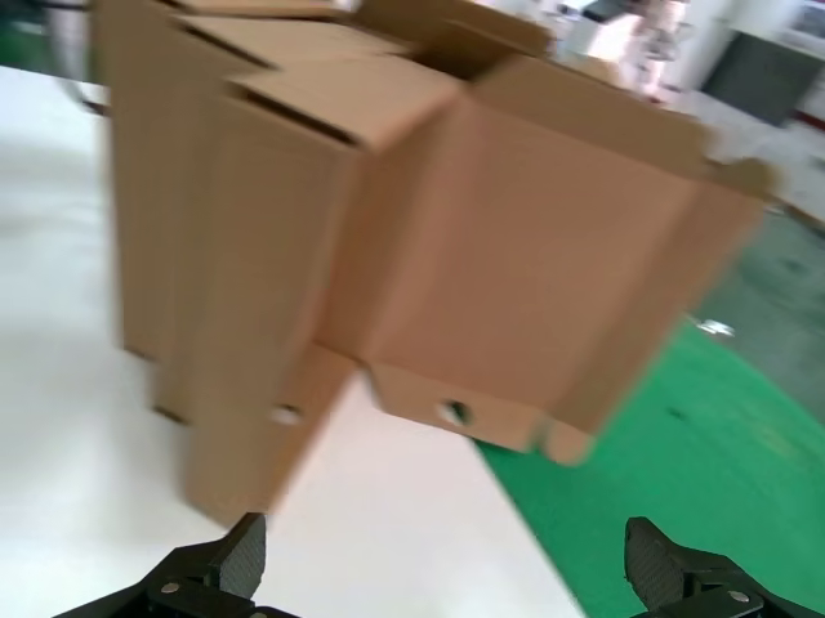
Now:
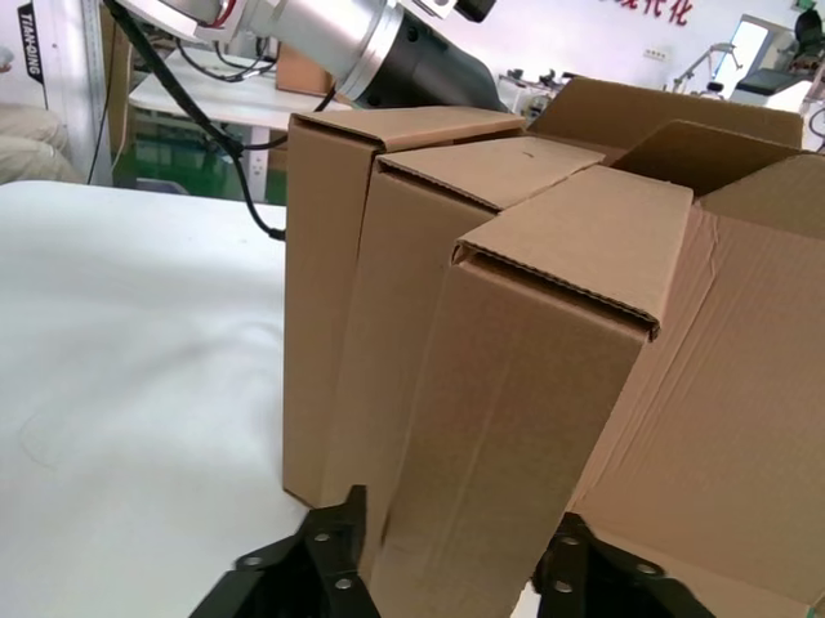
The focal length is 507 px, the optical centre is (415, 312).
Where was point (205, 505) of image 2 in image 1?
[39, 360]
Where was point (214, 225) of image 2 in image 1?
[21, 99]
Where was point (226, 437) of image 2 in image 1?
[56, 304]
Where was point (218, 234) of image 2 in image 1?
[28, 110]
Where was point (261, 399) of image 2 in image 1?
[92, 273]
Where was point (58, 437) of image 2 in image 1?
out of view
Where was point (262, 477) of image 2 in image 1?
[98, 337]
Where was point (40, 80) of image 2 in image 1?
out of view
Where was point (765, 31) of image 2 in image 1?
out of view
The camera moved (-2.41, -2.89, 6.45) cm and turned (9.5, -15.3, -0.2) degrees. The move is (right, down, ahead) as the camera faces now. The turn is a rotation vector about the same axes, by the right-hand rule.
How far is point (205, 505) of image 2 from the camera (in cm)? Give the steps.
In image 1: (39, 360)
Lens distortion: small
Corrected for the turn = (39, 360) rotated by (-9.5, 15.3, 0.2) degrees = (211, 433)
Disparity in y = 433 - 505 = -72 px
Pixels from centre = 433 - 312 = 121 px
Depth = (focal length * move down - pixels from centre * move ahead) / disparity = (507 * (-2.89) - 121 * 6.45) / (-72) = (-1465.23 - 780.45) / (-72) = -2245.68 / (-72) = 31.2 cm
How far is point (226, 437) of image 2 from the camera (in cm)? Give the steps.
In image 1: (56, 304)
Lens distortion: small
Corrected for the turn = (56, 304) rotated by (-9.5, 15.3, 0.2) degrees = (228, 384)
Disparity in y = 384 - 437 = -53 px
Pixels from centre = 384 - 312 = 72 px
Depth = (focal length * move down - pixels from centre * move ahead) / disparity = (507 * (-2.89) - 72 * 6.45) / (-53) = (-1465.23 - 464.4) / (-53) = -1929.63 / (-53) = 36.4 cm
